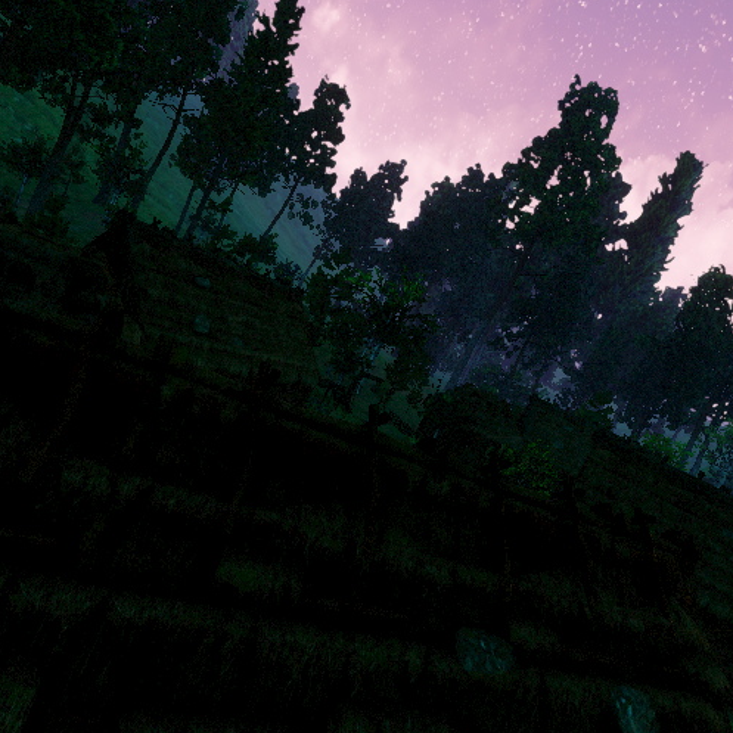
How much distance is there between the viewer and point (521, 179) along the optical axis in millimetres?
71549

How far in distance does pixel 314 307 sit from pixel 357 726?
54.1 m

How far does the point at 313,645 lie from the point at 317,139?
235 feet

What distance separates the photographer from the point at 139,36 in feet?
139

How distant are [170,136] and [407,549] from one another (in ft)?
199

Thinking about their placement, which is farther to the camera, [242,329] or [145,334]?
[242,329]

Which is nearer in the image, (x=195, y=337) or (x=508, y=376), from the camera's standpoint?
(x=195, y=337)

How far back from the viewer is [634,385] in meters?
74.1

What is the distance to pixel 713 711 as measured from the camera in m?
7.64

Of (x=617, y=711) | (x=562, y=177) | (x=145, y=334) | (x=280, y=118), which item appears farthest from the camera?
(x=562, y=177)

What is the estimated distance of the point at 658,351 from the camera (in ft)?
244

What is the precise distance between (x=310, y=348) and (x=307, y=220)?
1990 inches

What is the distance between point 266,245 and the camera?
6247 centimetres

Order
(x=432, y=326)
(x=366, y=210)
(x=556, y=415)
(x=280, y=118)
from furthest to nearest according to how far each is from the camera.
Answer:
1. (x=366, y=210)
2. (x=280, y=118)
3. (x=432, y=326)
4. (x=556, y=415)

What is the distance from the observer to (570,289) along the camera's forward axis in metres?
73.4

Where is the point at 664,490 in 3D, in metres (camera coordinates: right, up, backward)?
(15.31, -6.29, -24.30)

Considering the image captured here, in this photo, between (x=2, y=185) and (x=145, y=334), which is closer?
(x=145, y=334)

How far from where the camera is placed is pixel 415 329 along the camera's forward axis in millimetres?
50632

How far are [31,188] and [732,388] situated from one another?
10227cm

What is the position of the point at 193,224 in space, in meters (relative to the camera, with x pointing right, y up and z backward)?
(-21.81, 18.09, -59.29)

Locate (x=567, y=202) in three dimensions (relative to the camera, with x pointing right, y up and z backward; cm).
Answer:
(3095, 2550, -7134)

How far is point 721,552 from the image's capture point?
21823mm

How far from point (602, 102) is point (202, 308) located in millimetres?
76082
